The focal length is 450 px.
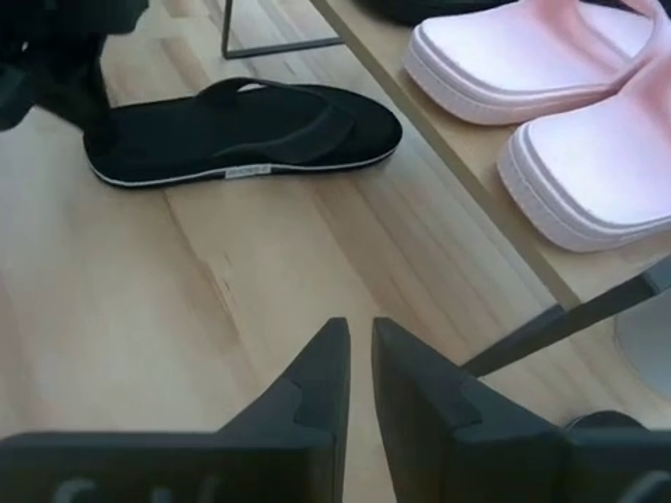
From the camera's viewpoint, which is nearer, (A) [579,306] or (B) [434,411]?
(B) [434,411]

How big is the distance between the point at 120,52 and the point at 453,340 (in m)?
0.414

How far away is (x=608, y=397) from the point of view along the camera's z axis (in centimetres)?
38.4

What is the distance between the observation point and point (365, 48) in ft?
0.997

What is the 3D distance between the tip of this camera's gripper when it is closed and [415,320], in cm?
27.2

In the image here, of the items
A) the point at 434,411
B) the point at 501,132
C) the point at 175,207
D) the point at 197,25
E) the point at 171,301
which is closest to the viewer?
the point at 434,411

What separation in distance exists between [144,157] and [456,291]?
284 millimetres

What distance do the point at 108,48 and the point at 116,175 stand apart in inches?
6.75

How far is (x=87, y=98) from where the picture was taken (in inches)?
12.16

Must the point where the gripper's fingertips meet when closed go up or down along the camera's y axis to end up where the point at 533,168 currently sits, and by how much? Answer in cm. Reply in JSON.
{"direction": "up", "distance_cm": 6.0}

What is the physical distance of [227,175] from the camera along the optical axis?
39.0cm

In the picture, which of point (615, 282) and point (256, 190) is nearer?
point (615, 282)

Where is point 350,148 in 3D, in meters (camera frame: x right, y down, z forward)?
(0.013, -0.095, 0.424)

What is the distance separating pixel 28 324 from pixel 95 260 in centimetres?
6.0

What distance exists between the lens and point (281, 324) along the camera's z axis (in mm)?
339

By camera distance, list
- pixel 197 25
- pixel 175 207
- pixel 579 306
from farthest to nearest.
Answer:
pixel 197 25 → pixel 175 207 → pixel 579 306

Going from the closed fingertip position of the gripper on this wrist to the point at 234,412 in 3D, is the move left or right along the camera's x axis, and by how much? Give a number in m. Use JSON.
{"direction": "left", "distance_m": 0.074}

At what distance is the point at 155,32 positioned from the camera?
1.536 feet

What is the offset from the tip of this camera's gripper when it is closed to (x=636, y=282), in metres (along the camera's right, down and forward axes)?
(0.127, -0.005, 0.095)

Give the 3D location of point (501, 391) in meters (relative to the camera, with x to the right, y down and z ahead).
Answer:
(0.130, 0.111, 0.361)

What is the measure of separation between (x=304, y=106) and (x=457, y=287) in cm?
22.1

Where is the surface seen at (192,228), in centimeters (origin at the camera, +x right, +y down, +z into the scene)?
(-11.4, -1.8, 36.0)

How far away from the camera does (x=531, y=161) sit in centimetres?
23.0

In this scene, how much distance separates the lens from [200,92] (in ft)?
1.371

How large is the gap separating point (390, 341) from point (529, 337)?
0.204 m

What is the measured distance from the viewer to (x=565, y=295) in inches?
9.35
